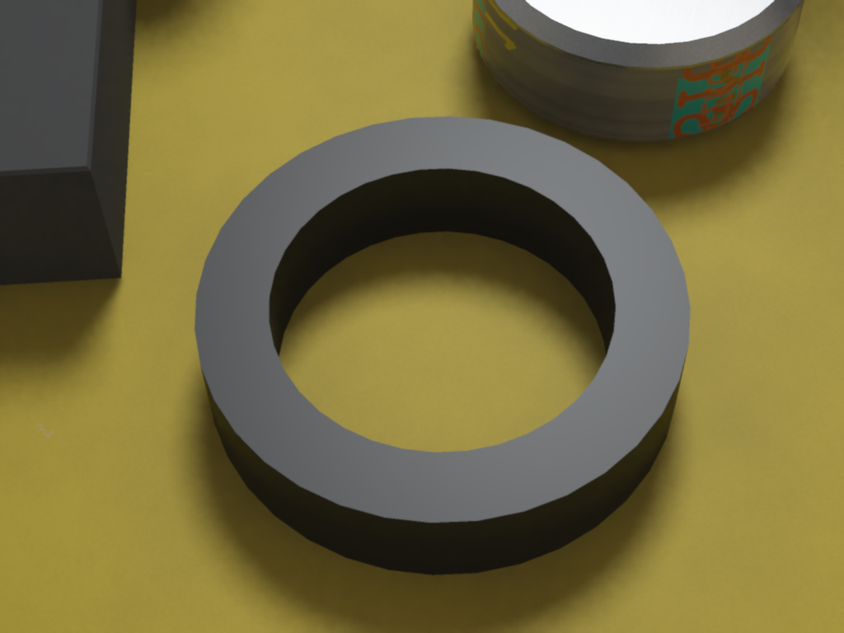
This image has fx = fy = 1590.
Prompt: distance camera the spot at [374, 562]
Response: ~13.3 inches

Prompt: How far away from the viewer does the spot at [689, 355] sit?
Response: ~14.5 inches

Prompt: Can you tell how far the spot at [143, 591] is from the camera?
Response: ~13.2 inches

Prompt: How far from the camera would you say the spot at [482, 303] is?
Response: ~14.9 inches

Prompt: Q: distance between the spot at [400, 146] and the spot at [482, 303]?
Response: ~1.6 inches

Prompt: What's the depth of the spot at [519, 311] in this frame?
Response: ~14.8 inches

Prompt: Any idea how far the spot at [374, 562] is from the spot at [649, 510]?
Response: ~2.4 inches

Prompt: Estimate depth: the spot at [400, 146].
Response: ~14.7 inches

